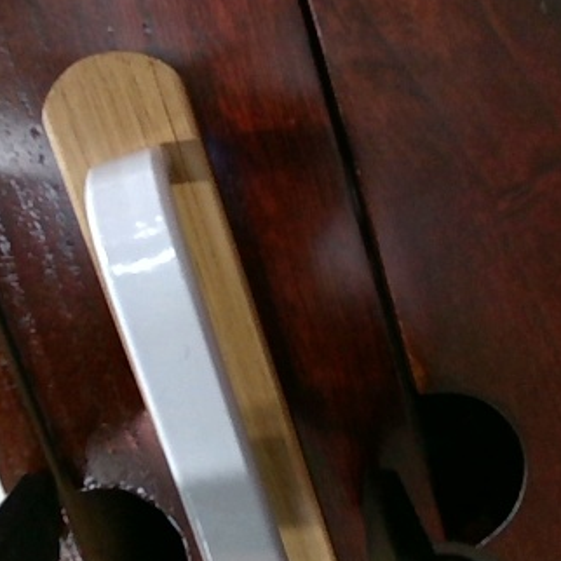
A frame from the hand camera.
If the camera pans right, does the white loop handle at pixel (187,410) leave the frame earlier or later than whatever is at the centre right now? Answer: earlier
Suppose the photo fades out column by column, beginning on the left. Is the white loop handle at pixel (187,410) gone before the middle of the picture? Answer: yes
